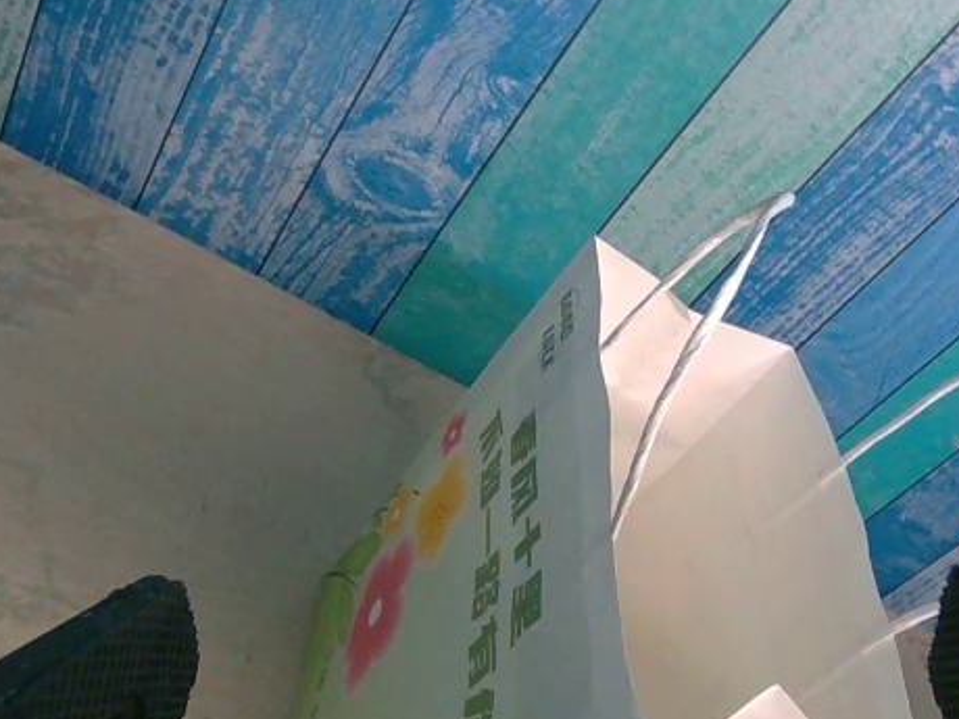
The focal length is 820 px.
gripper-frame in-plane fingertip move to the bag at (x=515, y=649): left 1in; down 5in
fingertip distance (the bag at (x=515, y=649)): 6in
